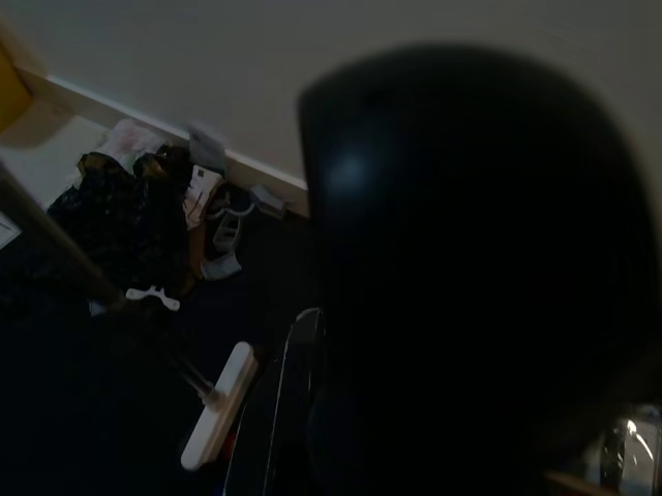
Is the point at <26, 125> further away from the camera than the point at <295, 220>? Yes
How much deeper does the point at <22, 84> sit in the image than the point at <226, 429>? 0.386 m
Quick check: how far is the point at <295, 220> from the point at <558, 21>? 0.543 m
Estimate how far from the lens the point at <42, 133> is. 0.956 m
The point at <653, 33> — depth? 0.358 m
Is the gap between the camera and the point at <558, 21> smaller than 0.16 m? No
The point at <226, 429> from the point at <42, 133>, distance? 0.801 m
